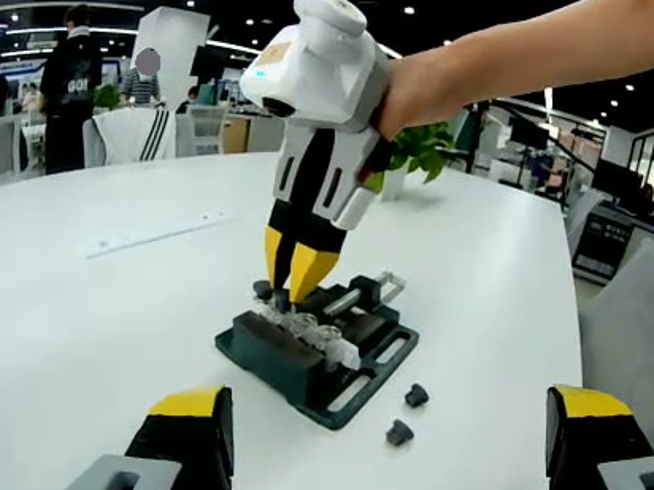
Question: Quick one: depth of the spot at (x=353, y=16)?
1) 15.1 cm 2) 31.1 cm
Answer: 1

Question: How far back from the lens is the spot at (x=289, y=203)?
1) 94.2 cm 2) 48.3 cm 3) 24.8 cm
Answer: 3

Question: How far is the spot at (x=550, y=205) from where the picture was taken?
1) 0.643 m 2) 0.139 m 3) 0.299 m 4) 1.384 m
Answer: 4

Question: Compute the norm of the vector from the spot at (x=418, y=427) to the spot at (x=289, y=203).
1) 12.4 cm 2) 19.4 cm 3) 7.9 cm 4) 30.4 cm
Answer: 2

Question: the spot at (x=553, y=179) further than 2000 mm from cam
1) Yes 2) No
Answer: 1

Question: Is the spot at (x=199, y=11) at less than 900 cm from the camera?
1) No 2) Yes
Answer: 2

